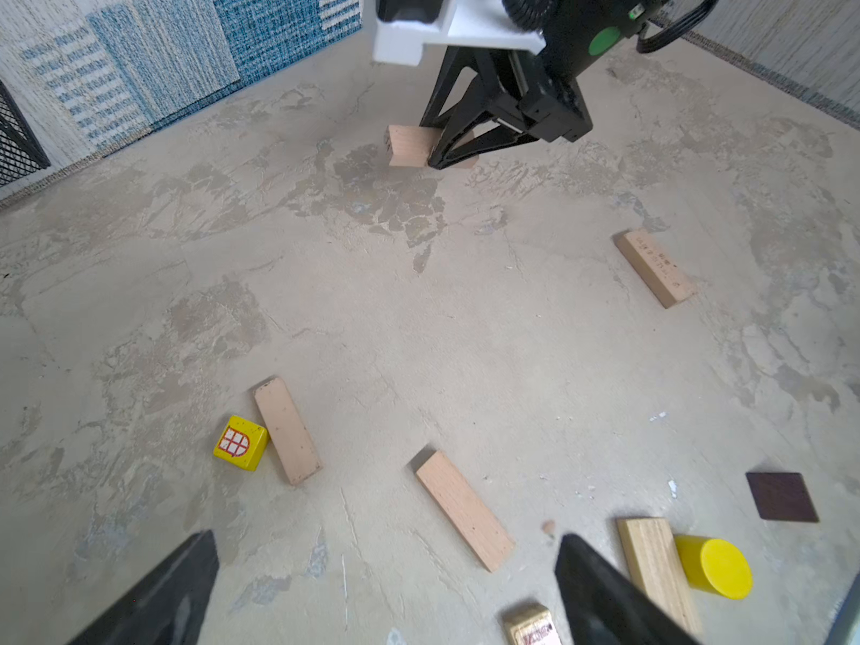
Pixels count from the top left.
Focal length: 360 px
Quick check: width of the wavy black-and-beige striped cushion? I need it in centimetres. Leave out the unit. Wavy black-and-beige striped cushion not found
Can you see a plain plank? Yes
To pick up the yellow cube, how wide is it across? I need it in centimetres. Leave out the unit. 3.4
